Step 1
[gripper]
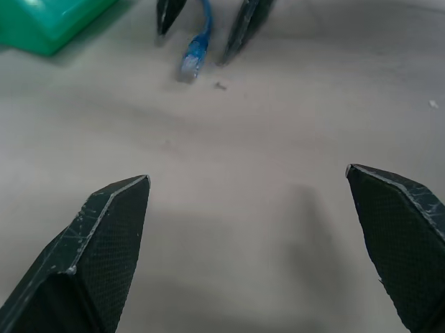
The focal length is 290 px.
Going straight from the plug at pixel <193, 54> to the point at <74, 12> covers 3.5 in.
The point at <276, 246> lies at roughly 4.2 in from the camera.
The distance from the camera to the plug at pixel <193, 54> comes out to 6.5 in.
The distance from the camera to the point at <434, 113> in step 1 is 5.7 in.
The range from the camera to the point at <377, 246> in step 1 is 3.2 in.
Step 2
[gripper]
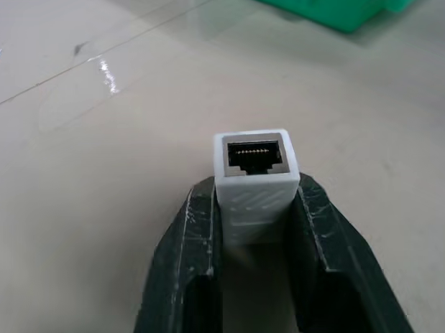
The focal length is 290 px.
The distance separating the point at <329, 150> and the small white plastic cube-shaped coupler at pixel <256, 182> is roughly 2.3 in.
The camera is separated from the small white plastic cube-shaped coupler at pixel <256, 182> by 2.7 in.
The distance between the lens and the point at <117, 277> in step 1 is 2.8 in.
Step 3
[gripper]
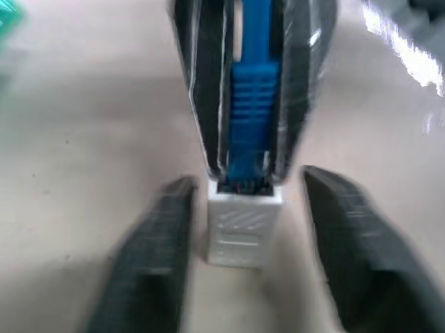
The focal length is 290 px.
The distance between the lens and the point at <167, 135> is 4.9 in.
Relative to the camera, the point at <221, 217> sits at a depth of 3.4 in.
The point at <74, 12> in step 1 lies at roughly 7.1 in from the camera.
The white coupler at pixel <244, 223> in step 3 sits 3.4 in from the camera.
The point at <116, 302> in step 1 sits 2.7 in from the camera.
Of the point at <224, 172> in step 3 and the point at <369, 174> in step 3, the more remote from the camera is the point at <369, 174> in step 3.
